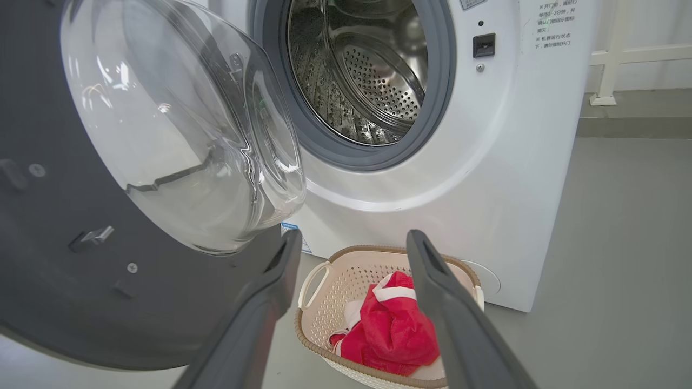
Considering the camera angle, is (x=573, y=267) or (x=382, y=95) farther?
(x=382, y=95)

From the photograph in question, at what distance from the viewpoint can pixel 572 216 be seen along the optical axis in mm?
614

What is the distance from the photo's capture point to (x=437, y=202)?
40.4cm

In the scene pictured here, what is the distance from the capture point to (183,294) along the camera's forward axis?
201 mm

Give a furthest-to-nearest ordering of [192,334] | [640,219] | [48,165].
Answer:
[640,219]
[192,334]
[48,165]

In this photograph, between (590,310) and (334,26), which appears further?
(334,26)

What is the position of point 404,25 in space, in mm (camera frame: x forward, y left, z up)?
(619, -141, 397)

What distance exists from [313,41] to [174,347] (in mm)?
649

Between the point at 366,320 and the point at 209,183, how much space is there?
32.4 cm

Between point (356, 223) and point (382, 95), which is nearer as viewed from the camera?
point (356, 223)

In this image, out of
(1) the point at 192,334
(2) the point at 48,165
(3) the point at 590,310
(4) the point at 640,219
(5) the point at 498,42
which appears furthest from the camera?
(4) the point at 640,219

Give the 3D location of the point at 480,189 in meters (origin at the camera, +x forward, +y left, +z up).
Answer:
(0.357, -0.183, 0.005)

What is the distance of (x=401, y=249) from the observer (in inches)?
19.61

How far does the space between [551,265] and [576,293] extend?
0.069 m

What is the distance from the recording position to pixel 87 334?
0.138 m

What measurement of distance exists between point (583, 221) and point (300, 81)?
0.698 meters

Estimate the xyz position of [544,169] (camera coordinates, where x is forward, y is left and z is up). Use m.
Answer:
(0.302, -0.230, 0.028)

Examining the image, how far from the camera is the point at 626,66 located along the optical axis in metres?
0.831

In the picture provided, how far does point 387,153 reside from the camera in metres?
0.417

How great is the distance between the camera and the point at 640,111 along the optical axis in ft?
2.506

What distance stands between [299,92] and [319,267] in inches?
13.20

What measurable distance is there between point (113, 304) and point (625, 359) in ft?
2.047

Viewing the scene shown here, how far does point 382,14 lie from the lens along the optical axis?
59.8 centimetres
